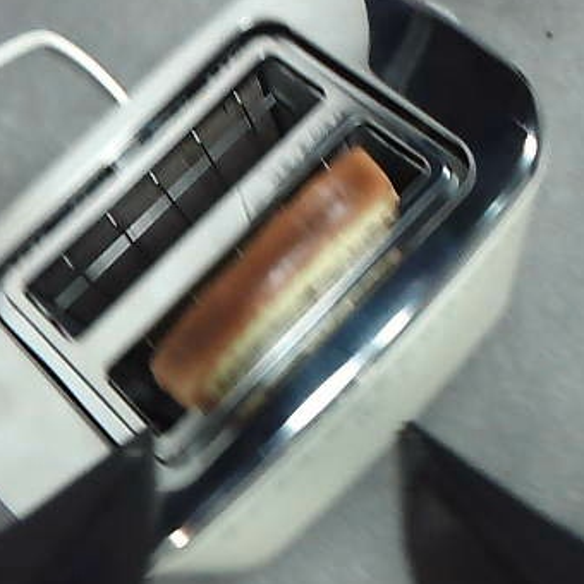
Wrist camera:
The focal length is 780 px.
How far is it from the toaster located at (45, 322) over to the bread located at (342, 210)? 12.4 cm.
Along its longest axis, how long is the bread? 10.2 cm.
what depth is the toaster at 29.9 cm.
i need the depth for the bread 25.5 cm.
